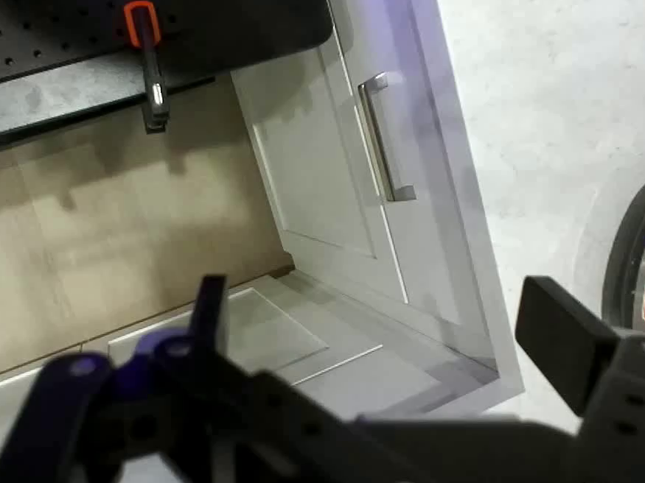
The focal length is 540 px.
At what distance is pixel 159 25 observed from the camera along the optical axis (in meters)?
0.495

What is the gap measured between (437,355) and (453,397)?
107 mm

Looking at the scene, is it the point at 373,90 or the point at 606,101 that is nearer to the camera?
the point at 606,101

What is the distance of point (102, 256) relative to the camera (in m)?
1.269

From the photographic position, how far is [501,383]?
54.8cm

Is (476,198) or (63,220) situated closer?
(476,198)

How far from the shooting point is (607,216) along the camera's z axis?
54.3 centimetres

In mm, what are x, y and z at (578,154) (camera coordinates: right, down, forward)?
(233, -81, 522)

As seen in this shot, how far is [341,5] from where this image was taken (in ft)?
2.109

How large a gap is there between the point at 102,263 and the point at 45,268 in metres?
0.131

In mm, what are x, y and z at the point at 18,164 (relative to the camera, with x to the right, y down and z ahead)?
(-700, -177, 1183)

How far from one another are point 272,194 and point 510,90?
840mm

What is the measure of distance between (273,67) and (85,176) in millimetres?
567

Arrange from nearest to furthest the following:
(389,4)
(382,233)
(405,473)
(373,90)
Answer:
(405,473) → (389,4) → (373,90) → (382,233)

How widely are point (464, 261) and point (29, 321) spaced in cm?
108.0

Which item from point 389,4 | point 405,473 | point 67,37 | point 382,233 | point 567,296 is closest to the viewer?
point 405,473

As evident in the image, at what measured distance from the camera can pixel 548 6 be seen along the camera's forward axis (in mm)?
492

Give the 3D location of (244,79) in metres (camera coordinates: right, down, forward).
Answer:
(-0.174, -0.360, 1.183)

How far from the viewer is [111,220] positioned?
1.267m

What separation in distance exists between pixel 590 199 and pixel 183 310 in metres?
0.891

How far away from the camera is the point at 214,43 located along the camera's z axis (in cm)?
52.1

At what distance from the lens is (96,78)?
483mm
